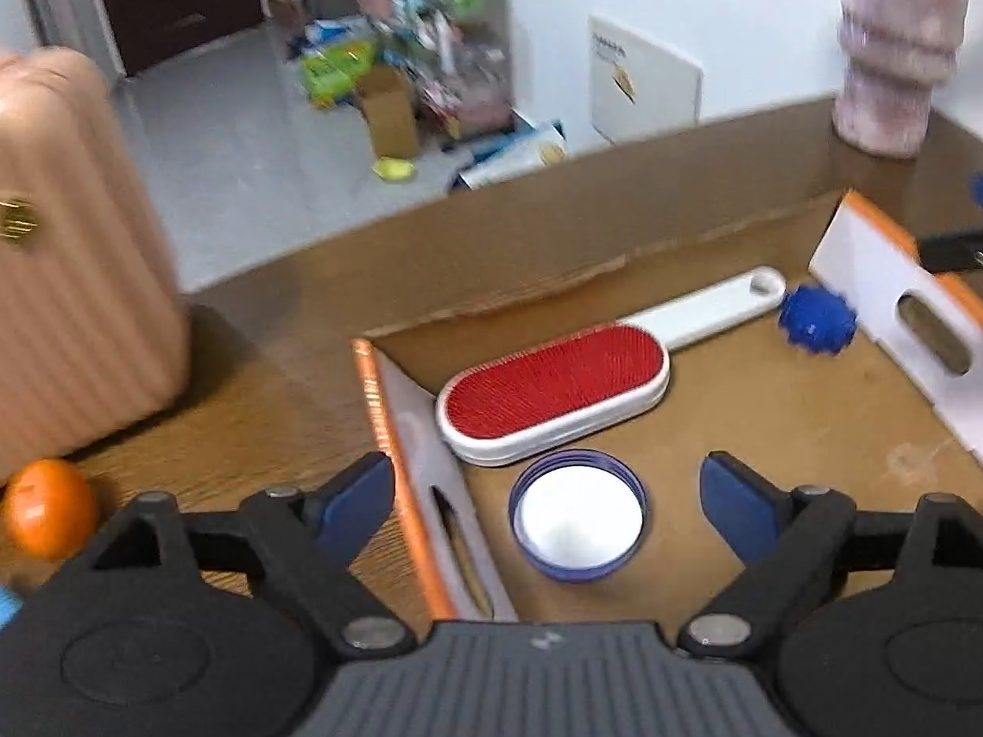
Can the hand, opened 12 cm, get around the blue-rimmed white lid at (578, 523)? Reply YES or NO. YES
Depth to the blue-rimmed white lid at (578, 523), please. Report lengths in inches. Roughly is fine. 11 in
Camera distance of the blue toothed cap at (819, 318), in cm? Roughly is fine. 35 cm
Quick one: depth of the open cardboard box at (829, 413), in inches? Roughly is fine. 12 in
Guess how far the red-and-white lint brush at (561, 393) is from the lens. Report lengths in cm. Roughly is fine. 30 cm
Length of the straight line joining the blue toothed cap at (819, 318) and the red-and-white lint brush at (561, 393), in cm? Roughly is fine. 18 cm
